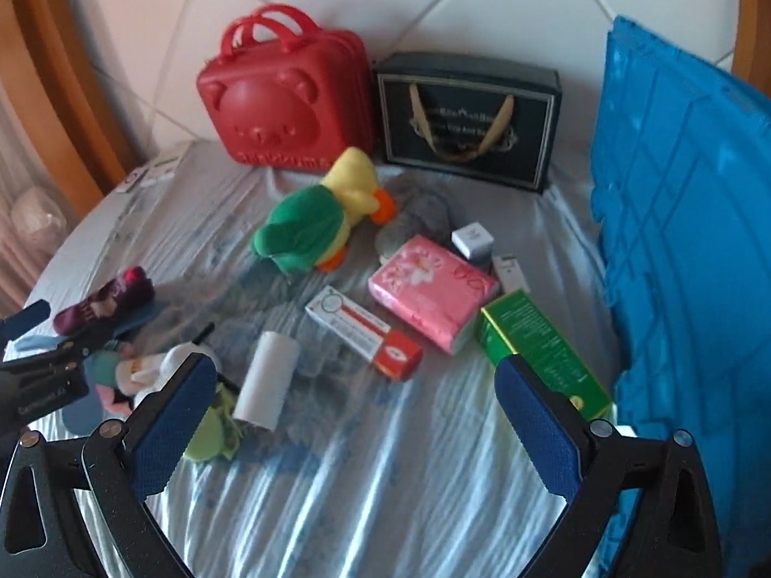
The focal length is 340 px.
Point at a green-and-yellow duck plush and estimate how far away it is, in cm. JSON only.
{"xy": [306, 233], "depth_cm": 35.1}
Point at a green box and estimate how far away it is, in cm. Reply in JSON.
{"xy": [513, 324], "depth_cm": 28.6}
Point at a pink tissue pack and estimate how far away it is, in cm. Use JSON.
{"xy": [434, 290], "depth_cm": 32.8}
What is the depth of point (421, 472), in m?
0.255
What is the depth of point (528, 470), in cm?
23.5
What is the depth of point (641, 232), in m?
0.201
